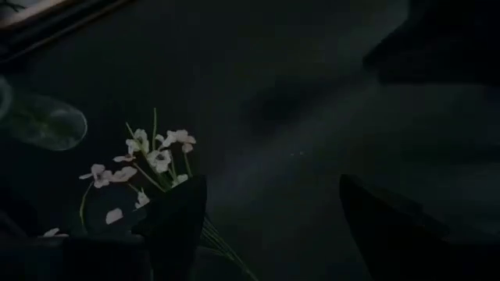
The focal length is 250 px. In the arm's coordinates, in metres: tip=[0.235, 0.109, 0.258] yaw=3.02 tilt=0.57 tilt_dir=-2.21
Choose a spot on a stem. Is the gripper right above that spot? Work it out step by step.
Stem: at (83, 197)
Spot straight below the gripper: (204, 180)
Gap right in the image ≈ -0.150 m
Gap up in the image ≈ -0.020 m
Image right, in the arm's axes = (cos(yaw), sin(yaw)) = (cos(3.02), sin(3.02)) = (-0.993, 0.121)
Image up, in the arm's axes = (-sin(yaw), cos(yaw)) = (-0.121, -0.993)
Move = gap right × image right + gap up × image up = -0.150 × (-0.993, 0.121) + (-0.020) × (-0.121, -0.993) = (0.151, 0.002) m
New position = tip + move = (0.235, 0.109) + (0.151, 0.002) = (0.386, 0.111) m
Distance to move = √(0.151² + 0.002²) = 0.151 m
Lined up (within 0.02 m)? 0.151 ≥ 0.02, so no
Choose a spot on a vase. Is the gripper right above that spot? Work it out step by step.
Vase: at (41, 120)
Spot straight below the gripper: (204, 180)
Gap right in the image ≈ -0.172 m
Gap up in the image ≈ 0.062 m
Image right, in the arm's axes = (cos(yaw), sin(yaw)) = (cos(3.02), sin(3.02)) = (-0.993, 0.121)
Image up, in the arm's axes = (-sin(yaw), cos(yaw)) = (-0.121, -0.993)
Move = gap right × image right + gap up × image up = -0.172 × (-0.993, 0.121) + 0.062 × (-0.121, -0.993) = (0.163, -0.082) m
New position = tip + move = (0.235, 0.109) + (0.163, -0.082) = (0.398, 0.027) m
Distance to move = √(0.163² + (-0.082)²) = 0.182 m
Lined up (within 0.02 m)? 0.182 ≥ 0.02, so no
